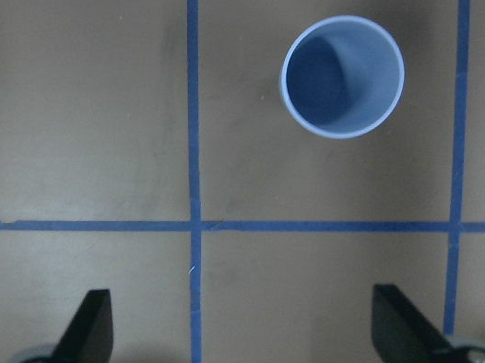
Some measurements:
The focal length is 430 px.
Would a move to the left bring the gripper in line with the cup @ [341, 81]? no
